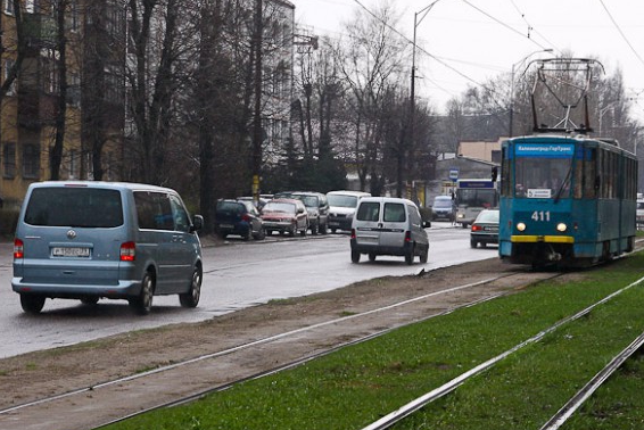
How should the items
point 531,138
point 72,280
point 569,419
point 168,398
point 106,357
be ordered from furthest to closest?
point 531,138 → point 72,280 → point 106,357 → point 168,398 → point 569,419

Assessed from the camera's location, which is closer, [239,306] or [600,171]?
[239,306]

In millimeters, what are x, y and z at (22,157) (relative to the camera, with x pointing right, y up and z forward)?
(-12490, 2394, 55245)

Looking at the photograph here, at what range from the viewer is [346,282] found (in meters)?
27.4

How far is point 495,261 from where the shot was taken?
37.1 meters

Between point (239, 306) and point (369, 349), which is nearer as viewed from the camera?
point (369, 349)

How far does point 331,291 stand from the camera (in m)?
24.2

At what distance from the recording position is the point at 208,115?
46.6 m

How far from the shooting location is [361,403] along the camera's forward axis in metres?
9.66

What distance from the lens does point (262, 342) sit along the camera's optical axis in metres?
14.7

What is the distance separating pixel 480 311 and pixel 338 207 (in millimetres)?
45942

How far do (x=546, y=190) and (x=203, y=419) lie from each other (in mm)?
21406

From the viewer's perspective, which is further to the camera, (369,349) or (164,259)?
(164,259)

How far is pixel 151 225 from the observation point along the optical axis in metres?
18.8

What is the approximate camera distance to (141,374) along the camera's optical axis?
1183 cm

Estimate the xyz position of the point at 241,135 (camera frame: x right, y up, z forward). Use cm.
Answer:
(-322, 317, 5331)

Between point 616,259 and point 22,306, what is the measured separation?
20.5 metres

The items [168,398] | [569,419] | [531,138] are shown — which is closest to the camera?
[569,419]

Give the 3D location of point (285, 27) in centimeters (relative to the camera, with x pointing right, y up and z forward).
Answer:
(-163, 826, 5866)

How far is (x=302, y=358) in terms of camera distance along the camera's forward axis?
513 inches

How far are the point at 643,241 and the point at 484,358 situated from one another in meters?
41.0

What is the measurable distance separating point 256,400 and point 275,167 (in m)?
67.2

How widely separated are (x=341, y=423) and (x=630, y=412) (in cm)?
208
